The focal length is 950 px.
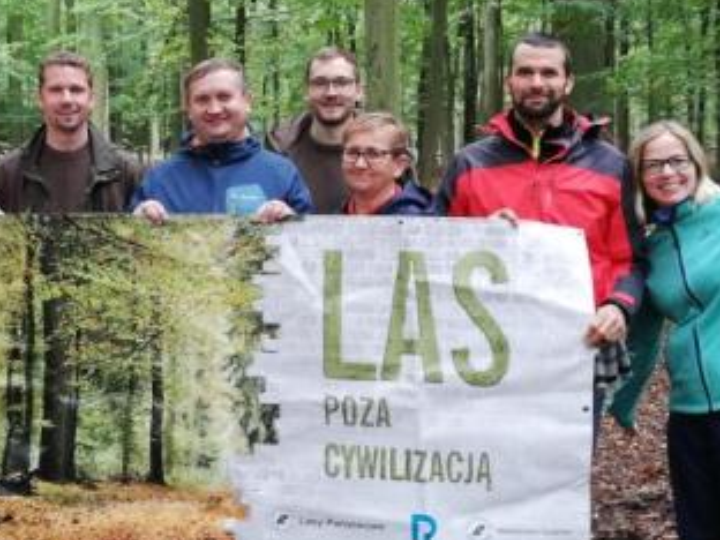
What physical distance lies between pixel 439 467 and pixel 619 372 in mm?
751

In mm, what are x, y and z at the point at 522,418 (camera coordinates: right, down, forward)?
(577, 536, 3645)

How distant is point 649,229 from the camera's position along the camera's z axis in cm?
383

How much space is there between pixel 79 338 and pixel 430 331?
1375 millimetres

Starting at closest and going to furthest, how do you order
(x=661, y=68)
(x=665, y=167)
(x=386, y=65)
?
(x=665, y=167)
(x=386, y=65)
(x=661, y=68)

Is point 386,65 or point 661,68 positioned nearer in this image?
point 386,65

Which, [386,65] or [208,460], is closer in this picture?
[208,460]

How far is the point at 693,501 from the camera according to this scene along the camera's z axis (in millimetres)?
3746

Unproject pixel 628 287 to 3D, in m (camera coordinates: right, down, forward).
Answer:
(0.96, 0.05, 3.66)

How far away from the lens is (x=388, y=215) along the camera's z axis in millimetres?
3706

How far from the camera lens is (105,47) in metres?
25.8

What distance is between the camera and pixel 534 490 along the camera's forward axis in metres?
3.65

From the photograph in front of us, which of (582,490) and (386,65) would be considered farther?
(386,65)

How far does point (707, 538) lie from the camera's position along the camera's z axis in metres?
3.76

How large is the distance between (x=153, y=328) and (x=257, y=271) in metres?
0.47

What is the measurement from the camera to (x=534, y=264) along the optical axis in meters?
3.63

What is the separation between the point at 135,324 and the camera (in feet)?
12.1

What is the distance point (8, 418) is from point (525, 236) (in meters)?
2.14

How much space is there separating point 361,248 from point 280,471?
917 millimetres

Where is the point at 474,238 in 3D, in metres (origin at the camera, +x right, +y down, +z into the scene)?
(0.41, -0.12, 3.62)

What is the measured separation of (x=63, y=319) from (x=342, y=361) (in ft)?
3.67

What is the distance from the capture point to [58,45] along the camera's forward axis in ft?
81.5

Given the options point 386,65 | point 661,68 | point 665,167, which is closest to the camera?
point 665,167
